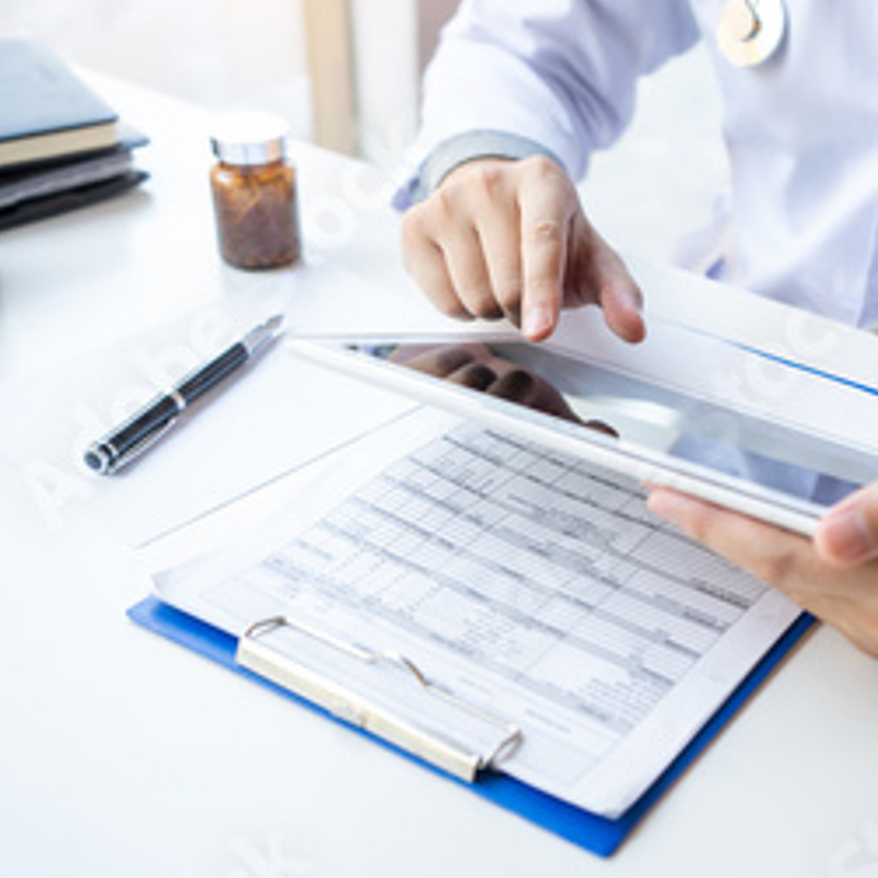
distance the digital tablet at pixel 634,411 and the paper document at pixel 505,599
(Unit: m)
0.102 meters.
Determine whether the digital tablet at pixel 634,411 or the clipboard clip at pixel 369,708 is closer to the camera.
The clipboard clip.
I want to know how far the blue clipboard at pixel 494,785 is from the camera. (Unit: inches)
25.9 inches.
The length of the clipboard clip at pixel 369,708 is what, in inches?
4.1 inches.
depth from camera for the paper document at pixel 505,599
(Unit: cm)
73.2 centimeters.
